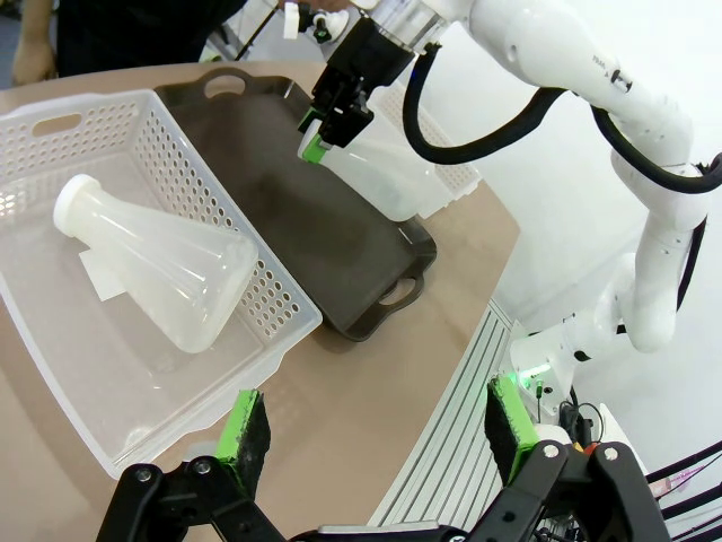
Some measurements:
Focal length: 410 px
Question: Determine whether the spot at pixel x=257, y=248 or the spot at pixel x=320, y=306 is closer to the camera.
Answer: Closer: the spot at pixel x=257, y=248

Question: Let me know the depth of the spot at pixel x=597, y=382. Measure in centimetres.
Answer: Close to 166.6 cm.

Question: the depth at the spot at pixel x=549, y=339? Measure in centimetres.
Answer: It's roughly 87.7 cm from the lens.

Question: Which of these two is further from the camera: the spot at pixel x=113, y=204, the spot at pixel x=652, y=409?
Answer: The spot at pixel x=652, y=409 sits farther back.

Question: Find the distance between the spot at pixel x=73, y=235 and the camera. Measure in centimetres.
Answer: Roughly 27.6 cm from the viewpoint.

